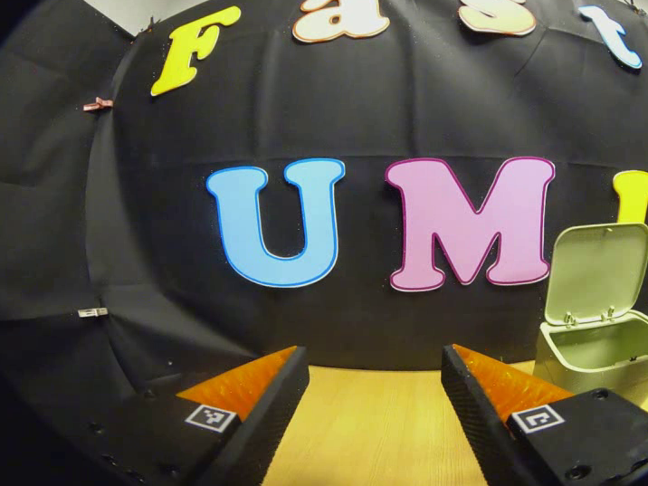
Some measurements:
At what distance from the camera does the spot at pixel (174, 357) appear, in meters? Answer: 0.775 m, roughly.
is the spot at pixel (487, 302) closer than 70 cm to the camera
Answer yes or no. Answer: Yes
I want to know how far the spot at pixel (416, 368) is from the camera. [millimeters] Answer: Estimated at 662 mm.
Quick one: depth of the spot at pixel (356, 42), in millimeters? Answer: It's about 497 mm away.
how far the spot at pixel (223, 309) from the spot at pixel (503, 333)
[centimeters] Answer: 71.3 cm or so.
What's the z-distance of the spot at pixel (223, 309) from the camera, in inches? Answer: Somewhere near 28.7 in.
